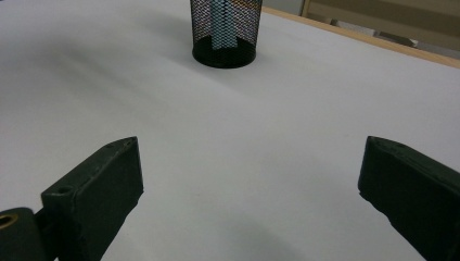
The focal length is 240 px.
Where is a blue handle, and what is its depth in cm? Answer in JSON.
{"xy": [222, 25], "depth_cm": 25.1}
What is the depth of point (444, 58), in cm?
37.6
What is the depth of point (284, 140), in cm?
20.3
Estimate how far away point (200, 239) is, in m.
0.141
